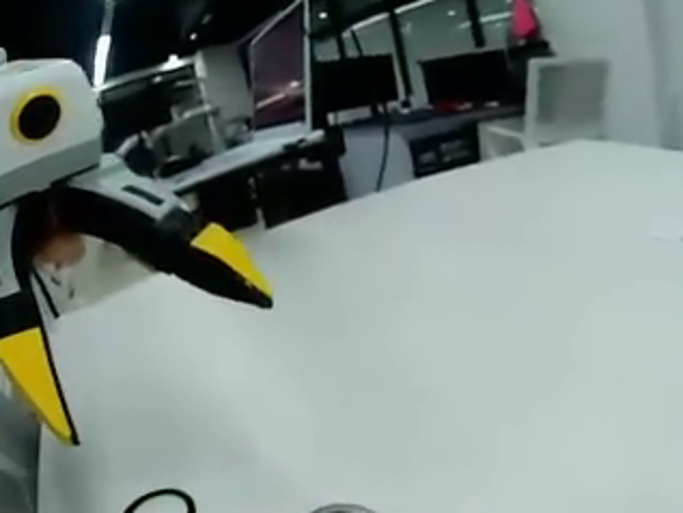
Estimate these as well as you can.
distance from camera to the spot at pixel [503, 117] - 83.3 in.
distance between the spot at pixel [466, 345] and the spot at pixel [589, 26] - 90.9 in.
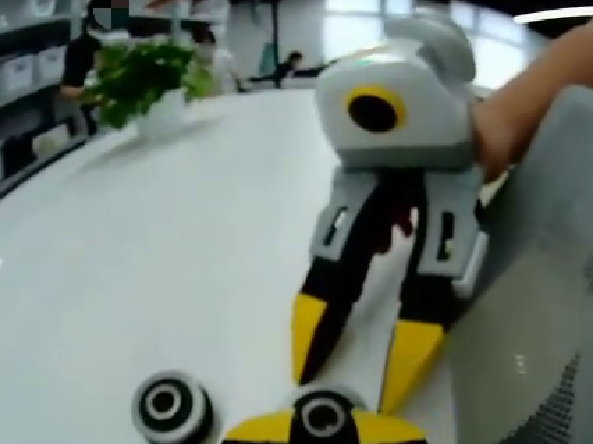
distance from camera to the spot at pixel [170, 113] - 27.4 in.
distance between the spot at pixel [305, 124] and the spot at pixel [546, 160] - 24.2 in.
